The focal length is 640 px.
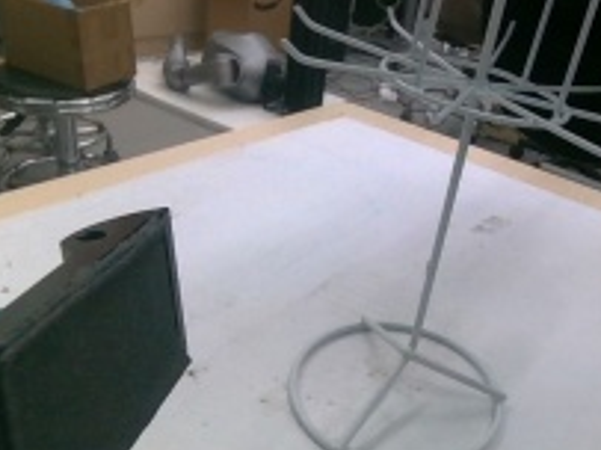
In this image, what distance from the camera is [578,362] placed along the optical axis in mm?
456

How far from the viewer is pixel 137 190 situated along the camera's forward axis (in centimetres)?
64.2

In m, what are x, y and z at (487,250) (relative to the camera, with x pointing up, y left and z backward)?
(-0.024, -0.180, -0.602)

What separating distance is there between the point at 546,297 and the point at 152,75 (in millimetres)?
2714

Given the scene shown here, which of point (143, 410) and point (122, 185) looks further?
point (122, 185)

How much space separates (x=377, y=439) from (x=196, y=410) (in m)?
0.106

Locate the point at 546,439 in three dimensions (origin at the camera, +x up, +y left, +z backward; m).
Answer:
(-0.135, -0.153, -0.385)

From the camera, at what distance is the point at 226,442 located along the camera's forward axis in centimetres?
37.0

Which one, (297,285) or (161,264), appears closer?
(161,264)

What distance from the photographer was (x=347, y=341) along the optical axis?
460mm

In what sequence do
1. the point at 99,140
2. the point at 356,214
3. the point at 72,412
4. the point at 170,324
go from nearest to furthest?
the point at 72,412 → the point at 170,324 → the point at 356,214 → the point at 99,140

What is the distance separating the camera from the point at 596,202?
742mm

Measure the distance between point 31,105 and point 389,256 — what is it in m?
1.152

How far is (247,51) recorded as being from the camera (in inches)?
107.70

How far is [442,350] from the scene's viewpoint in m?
0.455

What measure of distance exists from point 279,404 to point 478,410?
125mm

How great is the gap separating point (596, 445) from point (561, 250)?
273 mm

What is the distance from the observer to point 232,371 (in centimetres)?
42.2

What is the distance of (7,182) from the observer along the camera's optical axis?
1806 millimetres

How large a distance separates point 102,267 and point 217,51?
9.261 feet

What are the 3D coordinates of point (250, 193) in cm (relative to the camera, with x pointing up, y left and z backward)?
(3.1, 4.7, -65.9)

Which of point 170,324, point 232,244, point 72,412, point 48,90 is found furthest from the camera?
point 48,90

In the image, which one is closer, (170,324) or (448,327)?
(170,324)
